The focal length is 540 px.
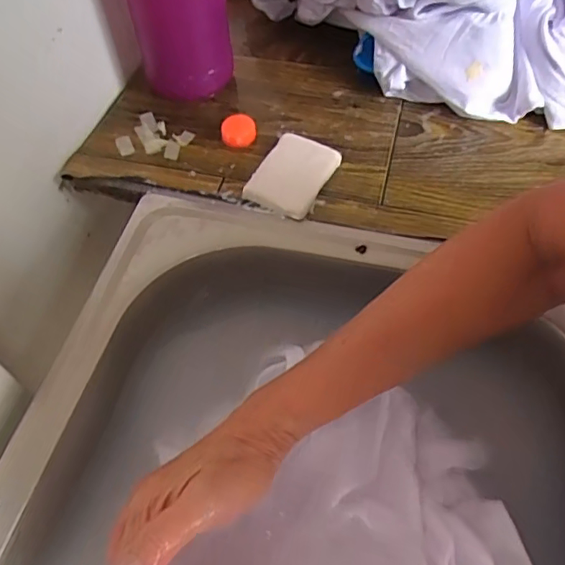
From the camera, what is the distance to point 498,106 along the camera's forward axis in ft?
1.656

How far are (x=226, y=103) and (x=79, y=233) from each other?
198 millimetres

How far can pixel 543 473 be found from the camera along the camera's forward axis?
41.4 cm

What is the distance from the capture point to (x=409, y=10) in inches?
18.65

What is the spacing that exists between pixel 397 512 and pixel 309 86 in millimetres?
398

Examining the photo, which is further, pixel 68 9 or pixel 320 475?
pixel 68 9

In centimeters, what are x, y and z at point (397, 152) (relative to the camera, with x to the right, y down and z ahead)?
(10.4, -11.7, 48.8)

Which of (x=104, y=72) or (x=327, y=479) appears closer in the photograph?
(x=327, y=479)

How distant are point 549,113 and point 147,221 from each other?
37.0 cm

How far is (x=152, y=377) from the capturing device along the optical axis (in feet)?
1.391

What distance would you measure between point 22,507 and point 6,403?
0.078 m

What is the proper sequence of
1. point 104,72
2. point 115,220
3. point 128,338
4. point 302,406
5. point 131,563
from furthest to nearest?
point 115,220 > point 104,72 > point 128,338 > point 302,406 > point 131,563

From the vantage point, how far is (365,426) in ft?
1.283

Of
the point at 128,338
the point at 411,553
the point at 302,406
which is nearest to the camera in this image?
the point at 302,406

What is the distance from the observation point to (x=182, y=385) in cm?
43.0

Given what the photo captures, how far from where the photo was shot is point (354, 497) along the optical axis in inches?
14.26

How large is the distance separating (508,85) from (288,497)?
1.329ft

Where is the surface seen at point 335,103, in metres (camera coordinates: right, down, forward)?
(0.051, -0.175, 0.525)

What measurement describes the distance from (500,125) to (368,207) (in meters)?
0.161

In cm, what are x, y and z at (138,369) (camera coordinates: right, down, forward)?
(-11.3, 6.8, 42.1)

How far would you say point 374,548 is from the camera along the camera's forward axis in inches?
14.17

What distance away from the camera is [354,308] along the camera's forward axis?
44.7cm

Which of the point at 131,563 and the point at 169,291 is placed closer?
the point at 131,563
